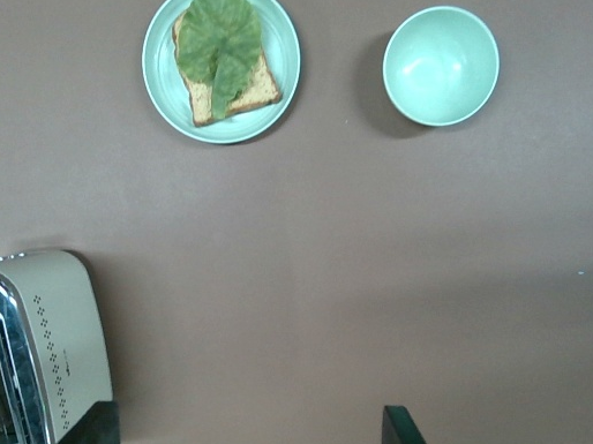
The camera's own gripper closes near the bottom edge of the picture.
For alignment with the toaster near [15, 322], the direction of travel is left.
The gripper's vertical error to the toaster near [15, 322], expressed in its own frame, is 2.6 cm down.
